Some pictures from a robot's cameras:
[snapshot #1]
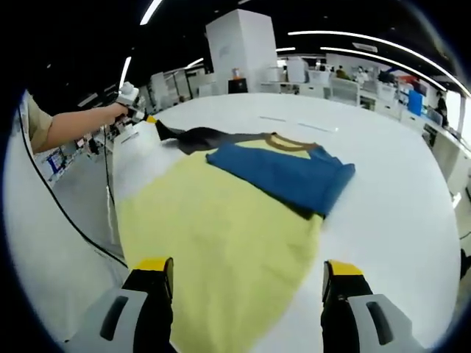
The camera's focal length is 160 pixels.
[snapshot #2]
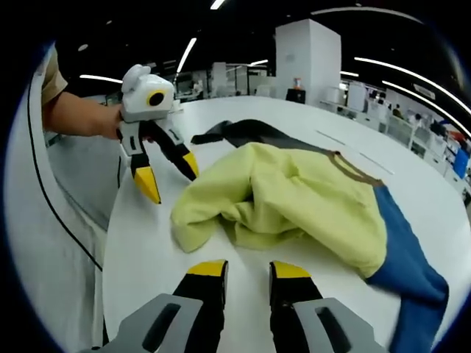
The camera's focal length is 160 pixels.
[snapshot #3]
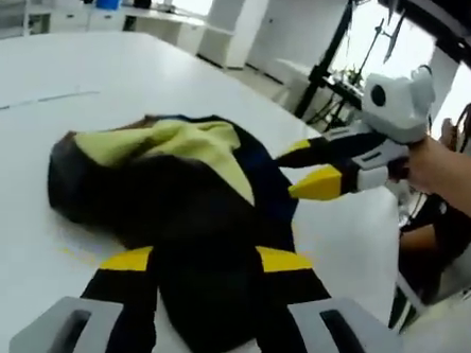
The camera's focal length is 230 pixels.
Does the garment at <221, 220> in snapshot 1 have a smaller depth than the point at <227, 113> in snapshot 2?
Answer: yes
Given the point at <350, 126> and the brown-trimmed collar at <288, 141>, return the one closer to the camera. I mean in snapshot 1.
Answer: the brown-trimmed collar at <288, 141>
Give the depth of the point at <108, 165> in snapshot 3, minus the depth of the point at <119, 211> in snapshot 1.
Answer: -10.4 centimetres
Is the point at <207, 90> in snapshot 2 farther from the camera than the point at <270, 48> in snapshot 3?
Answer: yes
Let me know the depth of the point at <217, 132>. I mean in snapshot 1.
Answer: 44.6 centimetres
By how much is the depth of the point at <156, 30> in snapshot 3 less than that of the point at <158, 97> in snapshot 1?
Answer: 179.5 centimetres
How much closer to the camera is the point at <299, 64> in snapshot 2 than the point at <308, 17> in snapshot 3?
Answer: 144.1 centimetres
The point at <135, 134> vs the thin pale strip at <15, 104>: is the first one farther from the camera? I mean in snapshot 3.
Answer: no
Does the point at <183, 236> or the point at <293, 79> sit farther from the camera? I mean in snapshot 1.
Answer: the point at <293, 79>
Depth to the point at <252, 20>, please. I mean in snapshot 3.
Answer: 348.1 centimetres
